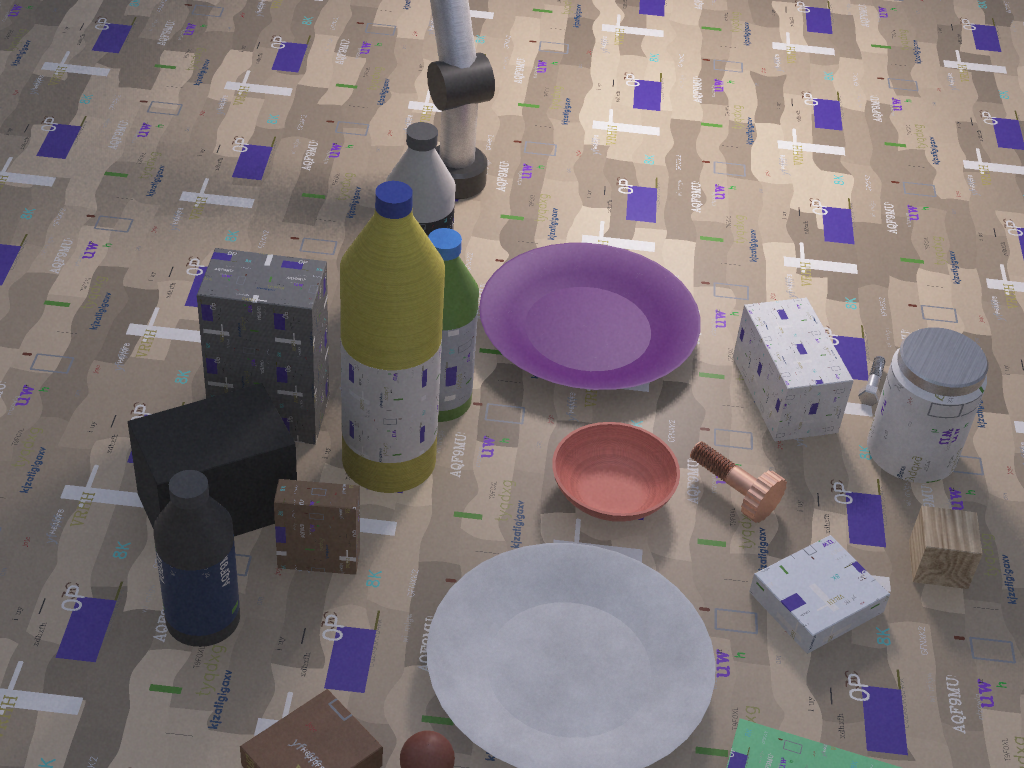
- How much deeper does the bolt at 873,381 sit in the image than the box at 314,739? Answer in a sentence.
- Subtracting the depth of the box at 314,739 from that of the bolt at 873,381 gives 0.4 metres.
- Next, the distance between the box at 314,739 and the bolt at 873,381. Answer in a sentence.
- The box at 314,739 and the bolt at 873,381 are 0.7 metres apart.
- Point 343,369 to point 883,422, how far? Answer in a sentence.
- The real-world distance between point 343,369 and point 883,422 is approximately 0.5 metres.
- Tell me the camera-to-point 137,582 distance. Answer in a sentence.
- From the viewpoint of this photo, point 137,582 is 1.4 metres away.
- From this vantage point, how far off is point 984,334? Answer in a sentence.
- The depth of point 984,334 is 1.7 metres.
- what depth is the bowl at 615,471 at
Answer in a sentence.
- The bowl at 615,471 has a depth from the camera of 1.5 metres.
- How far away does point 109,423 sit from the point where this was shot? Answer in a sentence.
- Seen from the camera, point 109,423 lies at a depth of 1.5 metres.
